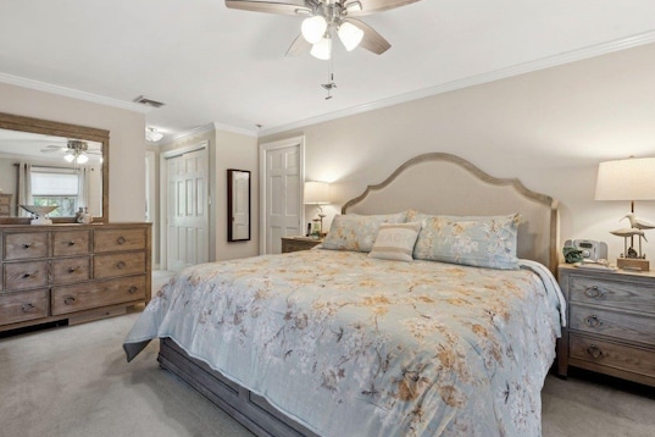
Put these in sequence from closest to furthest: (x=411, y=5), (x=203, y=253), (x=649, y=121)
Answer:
(x=411, y=5), (x=649, y=121), (x=203, y=253)

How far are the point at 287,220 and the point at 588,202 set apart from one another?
3.48 metres

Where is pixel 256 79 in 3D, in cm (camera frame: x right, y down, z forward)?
(-70, -136, 320)

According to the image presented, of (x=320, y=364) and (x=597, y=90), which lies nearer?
(x=320, y=364)

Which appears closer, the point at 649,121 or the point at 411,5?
the point at 411,5

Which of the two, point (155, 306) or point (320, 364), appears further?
point (155, 306)

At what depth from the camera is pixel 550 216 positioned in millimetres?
2733

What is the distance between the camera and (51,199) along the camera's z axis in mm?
3385

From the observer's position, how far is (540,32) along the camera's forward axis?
2366 millimetres

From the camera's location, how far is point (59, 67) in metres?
2.85

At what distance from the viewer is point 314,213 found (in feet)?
15.2

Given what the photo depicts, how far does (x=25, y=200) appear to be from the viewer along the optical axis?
10.6ft

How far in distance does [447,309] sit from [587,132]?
227 cm

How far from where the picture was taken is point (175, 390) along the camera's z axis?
2122mm

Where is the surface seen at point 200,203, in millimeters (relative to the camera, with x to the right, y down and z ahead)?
(-2030, -251, 5255)

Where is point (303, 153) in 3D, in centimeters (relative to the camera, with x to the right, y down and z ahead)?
(-35, -93, 469)

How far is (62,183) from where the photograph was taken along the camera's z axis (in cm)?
345

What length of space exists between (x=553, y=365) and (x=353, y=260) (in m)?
1.59

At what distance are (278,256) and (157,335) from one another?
1.01 meters

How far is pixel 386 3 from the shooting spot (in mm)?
1673

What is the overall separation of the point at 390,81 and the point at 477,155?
110cm

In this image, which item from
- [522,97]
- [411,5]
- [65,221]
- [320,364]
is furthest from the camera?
[65,221]

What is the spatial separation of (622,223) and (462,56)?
1762 millimetres
